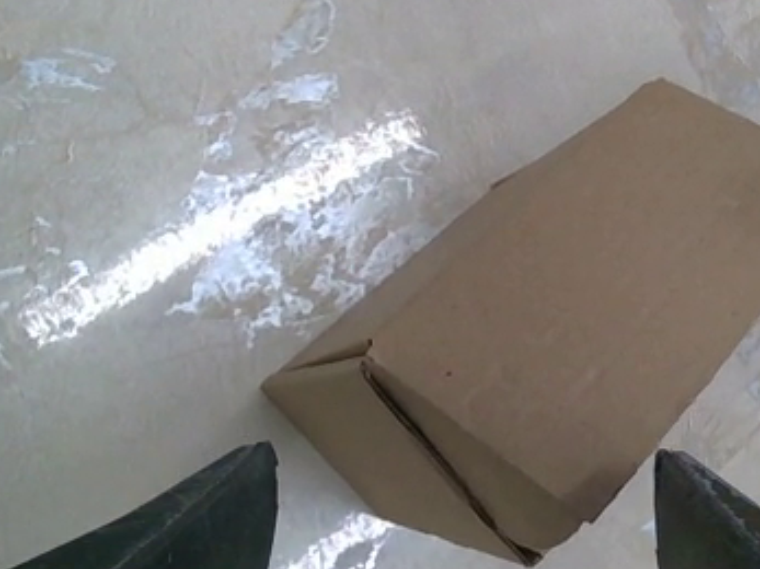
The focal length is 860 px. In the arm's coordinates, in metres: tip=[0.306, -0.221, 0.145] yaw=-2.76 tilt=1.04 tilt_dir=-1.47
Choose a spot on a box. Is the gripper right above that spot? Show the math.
Box: pixel (491, 392)
Where the gripper would land: (293, 452)
Error right in the picture ≈ 0.013 m
Error up in the picture ≈ 0.013 m
Picture right, in the arm's axes = (cos(yaw), sin(yaw)) = (cos(-2.76), sin(-2.76)) = (-0.928, -0.372)
Picture up, in the arm's axes = (-sin(yaw), cos(yaw)) = (0.372, -0.928)
Move = error right × picture right + error up × picture up = 0.013 × (-0.928, -0.372) + 0.013 × (0.372, -0.928) = (-0.007, -0.017) m
New position = tip + move = (0.306, -0.221) + (-0.007, -0.017) = (0.299, -0.238) m
Distance to move = √((-0.007)² + (-0.017)²) = 0.018 m
Lined up (within 0.02 m)? 0.018 < 0.02, so yes
